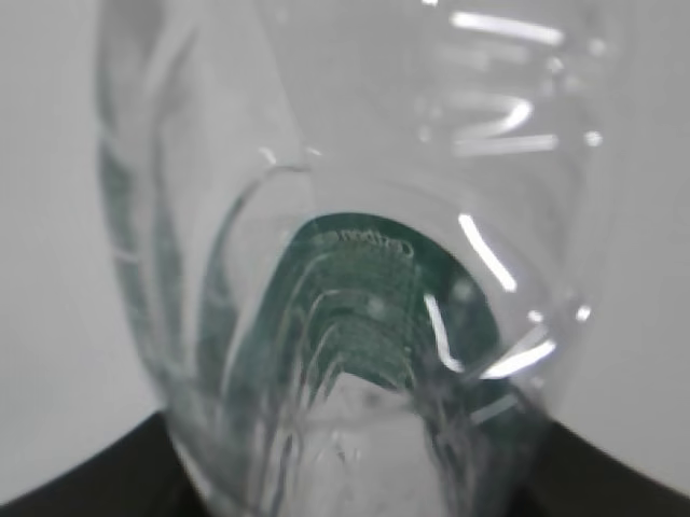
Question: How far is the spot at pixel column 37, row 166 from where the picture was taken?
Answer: ~281 mm

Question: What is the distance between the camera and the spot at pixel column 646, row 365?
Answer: ~306 mm

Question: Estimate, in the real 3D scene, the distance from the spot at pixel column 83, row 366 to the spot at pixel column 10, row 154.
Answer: ~127 mm

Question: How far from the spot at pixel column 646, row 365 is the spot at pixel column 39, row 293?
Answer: ~336 mm

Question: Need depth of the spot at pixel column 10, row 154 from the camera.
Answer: ~264 mm

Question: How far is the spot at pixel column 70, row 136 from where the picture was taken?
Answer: ~305 mm

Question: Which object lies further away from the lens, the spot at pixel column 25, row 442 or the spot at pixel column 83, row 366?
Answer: the spot at pixel column 83, row 366

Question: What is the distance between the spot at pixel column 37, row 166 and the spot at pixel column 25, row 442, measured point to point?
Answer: ~140 mm

